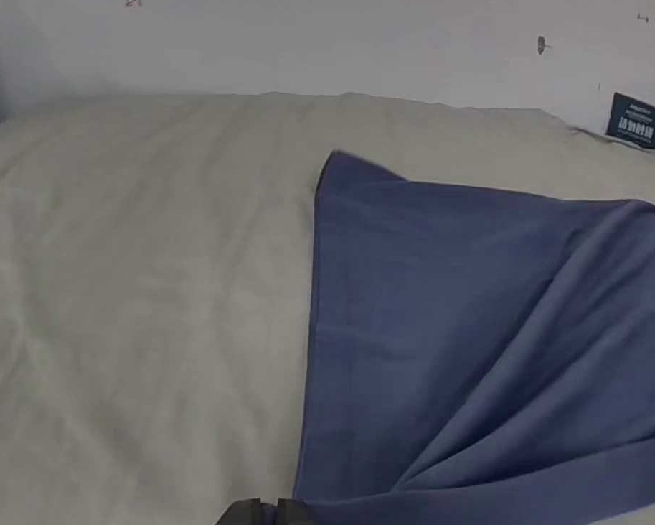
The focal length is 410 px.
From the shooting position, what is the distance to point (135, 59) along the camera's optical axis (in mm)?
933

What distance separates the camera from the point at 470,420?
0.197m

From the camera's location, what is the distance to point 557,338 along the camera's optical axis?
9.80 inches

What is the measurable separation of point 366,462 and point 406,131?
547 mm

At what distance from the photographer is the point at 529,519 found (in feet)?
0.486

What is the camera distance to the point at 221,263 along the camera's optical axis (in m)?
0.307

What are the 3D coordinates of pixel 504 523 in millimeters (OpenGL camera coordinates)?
(82, -109, -144)

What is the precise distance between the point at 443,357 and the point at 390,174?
0.262 meters

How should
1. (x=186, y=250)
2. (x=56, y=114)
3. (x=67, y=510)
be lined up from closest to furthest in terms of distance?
(x=67, y=510), (x=186, y=250), (x=56, y=114)

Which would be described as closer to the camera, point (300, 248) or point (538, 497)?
point (538, 497)

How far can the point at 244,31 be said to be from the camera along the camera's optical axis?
0.884 meters

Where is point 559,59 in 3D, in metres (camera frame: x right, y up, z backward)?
(0.565, 0.499, -0.820)

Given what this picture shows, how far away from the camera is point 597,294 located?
0.285m

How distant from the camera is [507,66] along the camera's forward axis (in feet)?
2.814

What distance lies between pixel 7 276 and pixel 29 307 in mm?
63

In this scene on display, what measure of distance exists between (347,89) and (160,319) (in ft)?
2.772

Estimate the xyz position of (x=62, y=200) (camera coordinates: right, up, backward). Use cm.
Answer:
(-30.0, 8.2, -40.2)

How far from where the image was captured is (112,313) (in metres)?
0.256

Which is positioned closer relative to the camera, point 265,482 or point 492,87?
point 265,482

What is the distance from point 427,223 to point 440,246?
0.113 ft

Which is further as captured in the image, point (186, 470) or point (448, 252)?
point (448, 252)

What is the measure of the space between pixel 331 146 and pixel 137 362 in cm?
40.0

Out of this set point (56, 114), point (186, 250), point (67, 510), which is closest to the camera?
point (67, 510)
